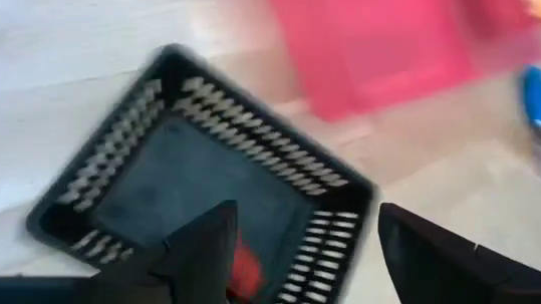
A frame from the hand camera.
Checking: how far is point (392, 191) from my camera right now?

about 289 mm

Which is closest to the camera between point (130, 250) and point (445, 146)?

point (130, 250)

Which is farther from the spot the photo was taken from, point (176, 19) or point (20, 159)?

point (176, 19)

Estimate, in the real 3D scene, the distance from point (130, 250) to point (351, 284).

about 166 mm

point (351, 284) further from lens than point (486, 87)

no

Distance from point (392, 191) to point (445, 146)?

about 89 mm

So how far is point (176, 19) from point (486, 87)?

about 355 mm

